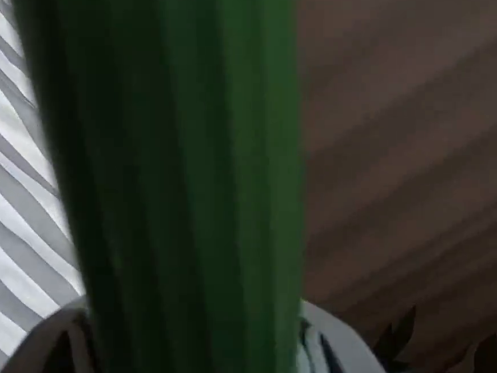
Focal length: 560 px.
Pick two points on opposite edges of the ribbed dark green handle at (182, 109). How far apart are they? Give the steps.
True size ≈ 3.0 cm
Edges: (47, 140), (297, 84)
Size in pixels = √((297 - 47)² + (140 - 84)²) = 256 px
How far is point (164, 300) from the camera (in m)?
0.07
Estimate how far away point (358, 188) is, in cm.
124.7
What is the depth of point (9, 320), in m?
0.23
